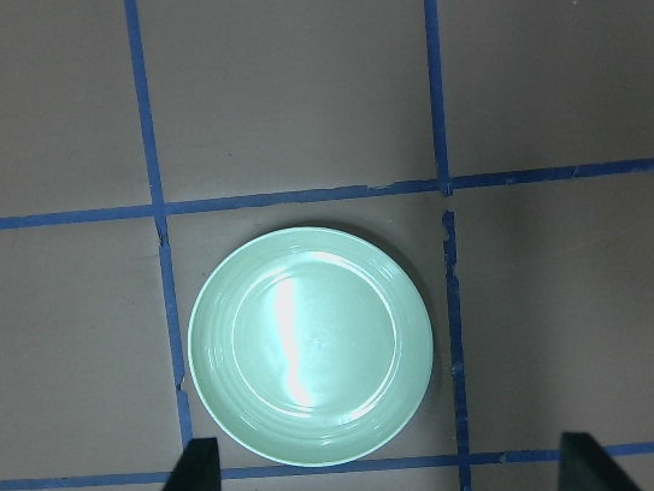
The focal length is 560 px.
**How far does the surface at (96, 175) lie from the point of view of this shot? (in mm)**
480 mm

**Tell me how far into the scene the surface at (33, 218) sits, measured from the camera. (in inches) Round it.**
19 in

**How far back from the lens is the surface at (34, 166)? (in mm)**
484 mm

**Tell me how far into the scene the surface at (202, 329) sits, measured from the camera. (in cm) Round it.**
47 cm

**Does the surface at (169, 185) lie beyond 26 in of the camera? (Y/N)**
N

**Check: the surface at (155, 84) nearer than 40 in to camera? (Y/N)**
Y

